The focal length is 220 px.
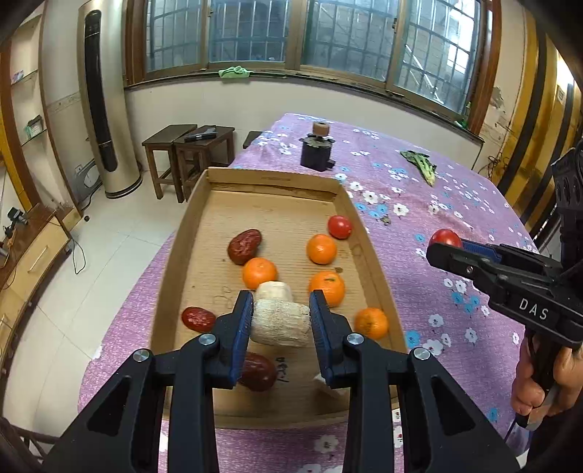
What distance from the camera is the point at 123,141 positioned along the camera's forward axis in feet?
4.33

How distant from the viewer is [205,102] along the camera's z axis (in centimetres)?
128.8

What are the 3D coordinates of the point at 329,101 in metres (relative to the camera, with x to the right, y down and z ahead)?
(0.296, -0.835, 1.159)

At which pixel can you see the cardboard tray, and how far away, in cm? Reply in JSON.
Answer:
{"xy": [272, 180], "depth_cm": 31.8}

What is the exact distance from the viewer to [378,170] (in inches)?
17.92

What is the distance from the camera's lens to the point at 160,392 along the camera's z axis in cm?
6.0

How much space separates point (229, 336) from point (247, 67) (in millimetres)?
1639

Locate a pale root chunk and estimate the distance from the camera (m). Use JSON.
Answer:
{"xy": [280, 323], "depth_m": 0.104}

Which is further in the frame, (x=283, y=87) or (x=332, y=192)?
(x=283, y=87)

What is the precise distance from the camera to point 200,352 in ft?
0.22

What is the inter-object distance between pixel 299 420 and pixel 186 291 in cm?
15.7

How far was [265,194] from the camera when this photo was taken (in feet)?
1.08

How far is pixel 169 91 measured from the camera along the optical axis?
1241 millimetres

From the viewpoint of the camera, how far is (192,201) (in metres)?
0.25

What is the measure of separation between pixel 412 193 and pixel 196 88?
1504 millimetres

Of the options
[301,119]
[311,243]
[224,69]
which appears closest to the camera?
[311,243]

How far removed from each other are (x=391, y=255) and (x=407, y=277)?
1.61 inches

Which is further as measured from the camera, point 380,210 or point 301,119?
point 301,119

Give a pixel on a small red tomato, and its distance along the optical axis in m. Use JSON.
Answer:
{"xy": [340, 226], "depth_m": 0.274}

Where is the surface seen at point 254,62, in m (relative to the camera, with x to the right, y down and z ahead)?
(-0.173, -1.181, 1.156)
